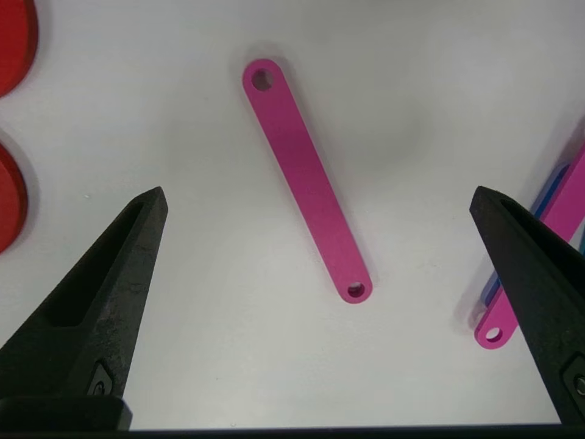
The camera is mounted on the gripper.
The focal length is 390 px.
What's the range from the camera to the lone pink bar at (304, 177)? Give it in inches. 7.3
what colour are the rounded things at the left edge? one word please red
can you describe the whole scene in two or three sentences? a flat pink strip with a hole at each end lies on a pale surface between two dark gripper fingers. more strips, including pink and blue ones, are piled at the right edge, partly hidden by a finger. two red rounded objects are cut off at the left edge.
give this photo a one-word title workspace
